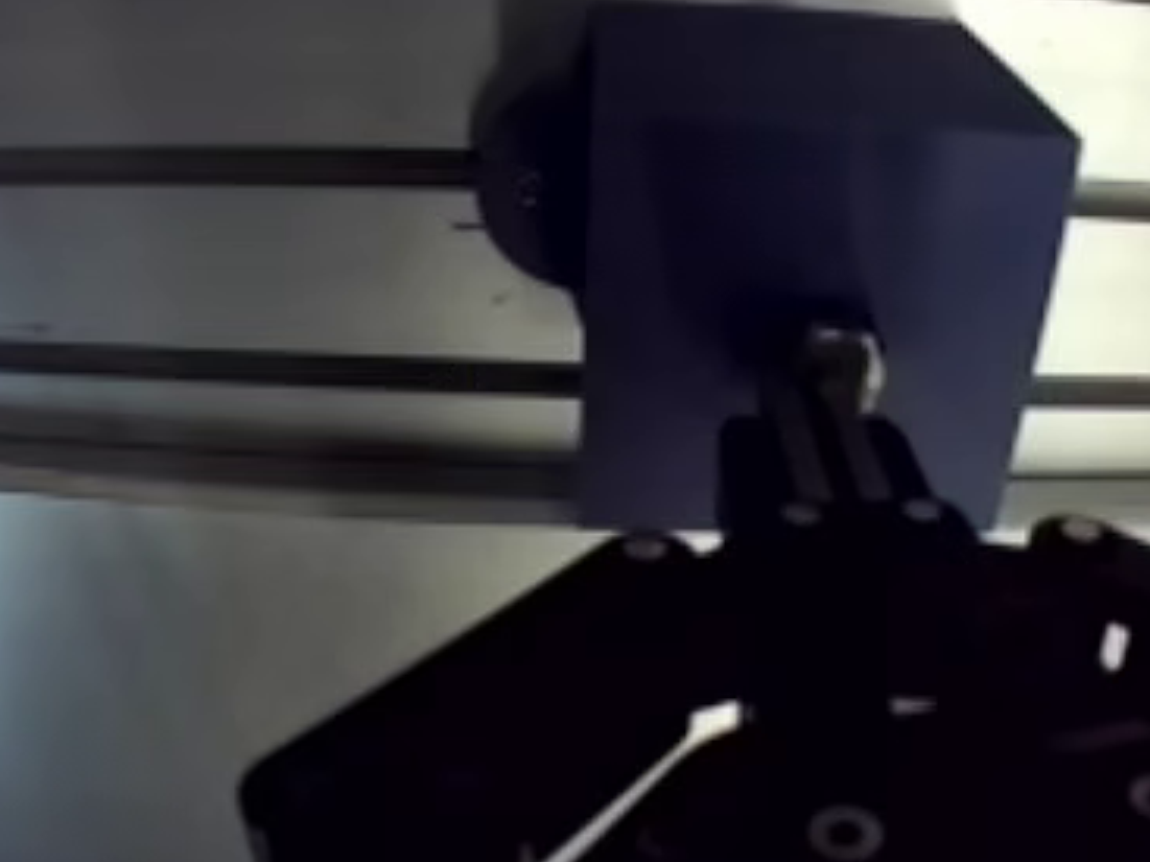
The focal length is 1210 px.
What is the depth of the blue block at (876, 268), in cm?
18.9
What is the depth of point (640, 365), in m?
0.187
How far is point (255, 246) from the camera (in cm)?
25.6
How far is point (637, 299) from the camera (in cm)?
18.2
